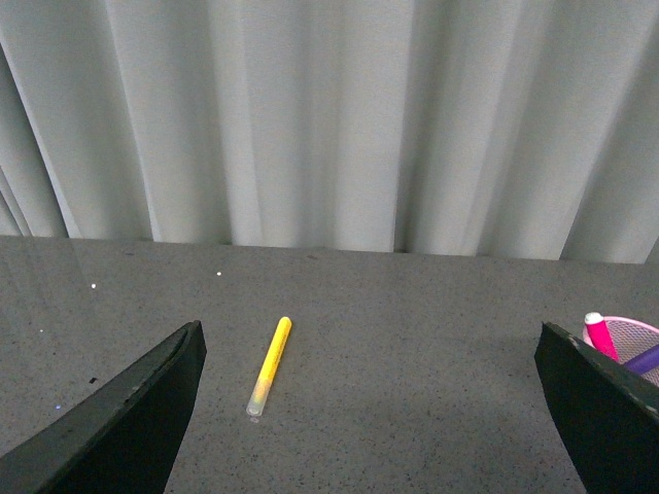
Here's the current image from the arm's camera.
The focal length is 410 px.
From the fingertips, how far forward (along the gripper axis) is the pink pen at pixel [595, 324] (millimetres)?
226
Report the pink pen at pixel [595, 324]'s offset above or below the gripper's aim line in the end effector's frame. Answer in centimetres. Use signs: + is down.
18.5
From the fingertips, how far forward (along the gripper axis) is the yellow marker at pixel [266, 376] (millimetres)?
229
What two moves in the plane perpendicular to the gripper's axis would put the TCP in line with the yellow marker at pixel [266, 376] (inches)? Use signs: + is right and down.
-2.9, 10.1
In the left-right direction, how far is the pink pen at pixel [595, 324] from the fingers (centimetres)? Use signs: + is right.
24.7
